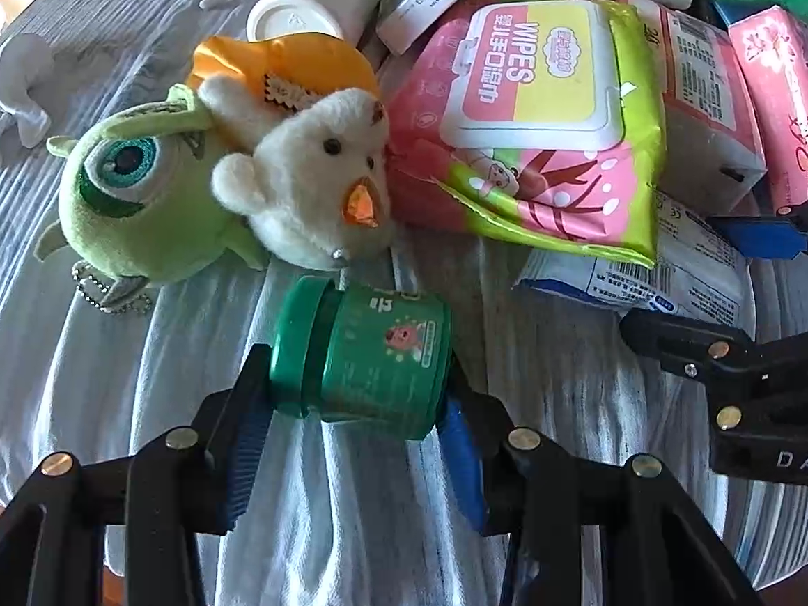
Q: If the camera were level and pointing due north, would the green plush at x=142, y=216 be toward the west or east?
A: West.
Q: To slide the green plush toward the green jar, which way do I push it, right or left, from the camera's view?
A: Right.
